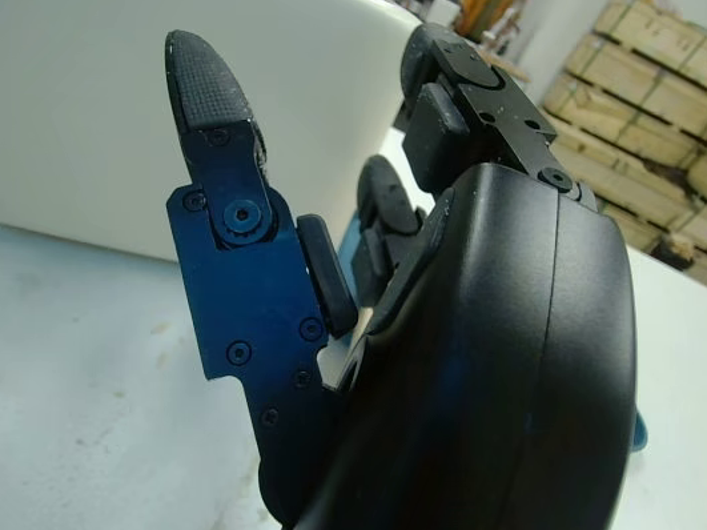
- camera distance pixel (682, 524) minus pixel (400, 27): 0.098 meters
- distance between pixel (187, 215) and pixel (47, 481): 0.132 meters
- true distance pixel (400, 27) to pixel (682, 524): 0.358 meters
- distance pixel (673, 203) to pixel (670, 473): 2.683 meters
